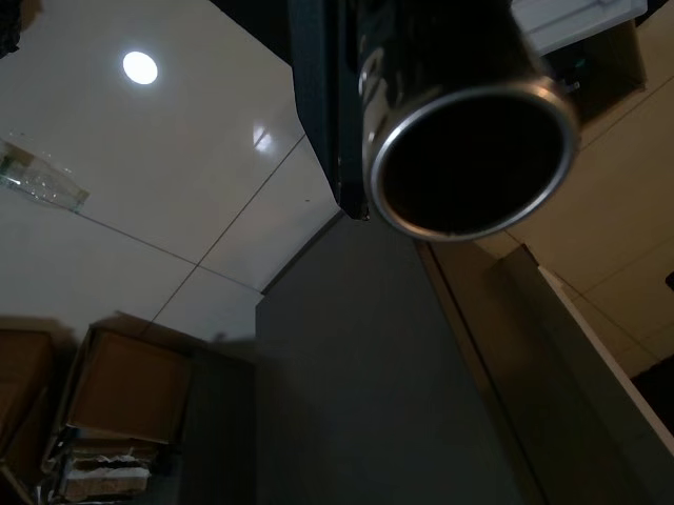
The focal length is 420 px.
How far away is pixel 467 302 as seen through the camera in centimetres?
75.8

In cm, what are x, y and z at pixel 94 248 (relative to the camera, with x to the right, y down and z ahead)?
(-58.2, -3.2, 99.1)

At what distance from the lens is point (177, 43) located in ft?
2.423

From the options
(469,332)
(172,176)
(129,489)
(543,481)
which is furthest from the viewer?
(129,489)

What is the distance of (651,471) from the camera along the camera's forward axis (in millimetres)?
804

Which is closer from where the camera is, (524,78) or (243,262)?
(524,78)

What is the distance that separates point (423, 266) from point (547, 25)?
41.3 cm

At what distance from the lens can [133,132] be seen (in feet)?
2.712

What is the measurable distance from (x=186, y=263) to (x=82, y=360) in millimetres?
397

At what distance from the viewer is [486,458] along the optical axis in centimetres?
51.5

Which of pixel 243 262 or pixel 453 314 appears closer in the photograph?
pixel 453 314

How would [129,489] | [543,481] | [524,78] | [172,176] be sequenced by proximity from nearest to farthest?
[524,78]
[543,481]
[172,176]
[129,489]

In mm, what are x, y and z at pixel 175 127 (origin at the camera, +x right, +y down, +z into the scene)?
(-325, -273, 834)

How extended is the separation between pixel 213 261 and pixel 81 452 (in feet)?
1.856

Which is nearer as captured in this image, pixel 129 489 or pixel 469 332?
pixel 469 332

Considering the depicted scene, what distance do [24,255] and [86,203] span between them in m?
0.225

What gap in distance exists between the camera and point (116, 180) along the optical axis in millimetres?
887

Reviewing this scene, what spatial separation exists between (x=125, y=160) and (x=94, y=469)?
76.9 centimetres

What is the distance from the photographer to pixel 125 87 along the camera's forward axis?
2.538 ft

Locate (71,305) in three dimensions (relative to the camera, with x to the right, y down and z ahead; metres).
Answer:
(-0.708, 0.117, 1.099)

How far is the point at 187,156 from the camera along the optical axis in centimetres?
87.6

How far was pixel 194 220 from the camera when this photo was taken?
3.226 feet

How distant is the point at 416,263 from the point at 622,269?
3.304 ft
